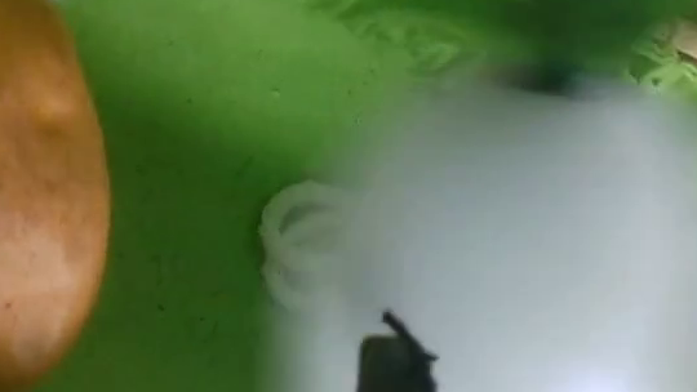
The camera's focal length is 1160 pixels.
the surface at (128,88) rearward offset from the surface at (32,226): 2.6 inches
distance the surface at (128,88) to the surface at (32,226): 2.9 inches
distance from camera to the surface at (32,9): 9.3 inches
